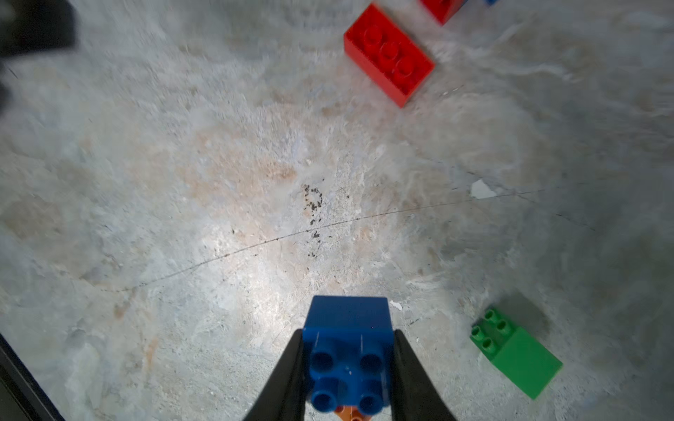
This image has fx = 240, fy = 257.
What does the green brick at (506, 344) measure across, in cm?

Best guess: 3.1 centimetres.

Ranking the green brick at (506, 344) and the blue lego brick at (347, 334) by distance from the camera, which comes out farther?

The more distant is the green brick.

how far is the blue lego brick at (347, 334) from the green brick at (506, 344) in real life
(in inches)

Approximately 5.7 inches.

